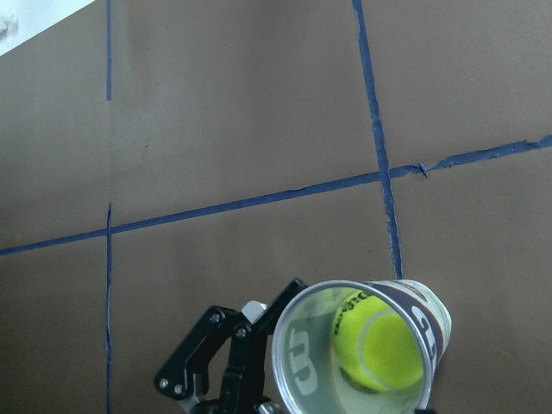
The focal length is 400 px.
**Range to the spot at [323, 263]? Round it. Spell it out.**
Forty-two centimetres

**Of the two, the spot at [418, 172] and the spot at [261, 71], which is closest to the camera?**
The spot at [418, 172]

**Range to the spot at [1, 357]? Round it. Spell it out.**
Sixty-six centimetres

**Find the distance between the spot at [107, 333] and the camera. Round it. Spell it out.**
Fifty-five centimetres

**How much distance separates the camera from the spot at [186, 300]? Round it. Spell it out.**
Fifty centimetres

